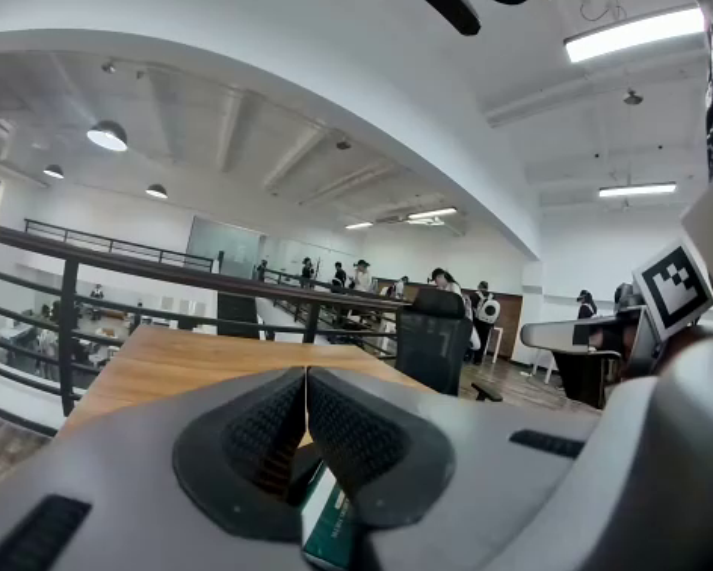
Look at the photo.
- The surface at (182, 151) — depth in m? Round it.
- The surface at (182, 151) has a depth from the camera of 3.9 m.
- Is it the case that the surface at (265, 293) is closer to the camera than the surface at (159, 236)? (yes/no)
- yes
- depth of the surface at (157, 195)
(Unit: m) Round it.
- The surface at (157, 195) is at a depth of 3.8 m.
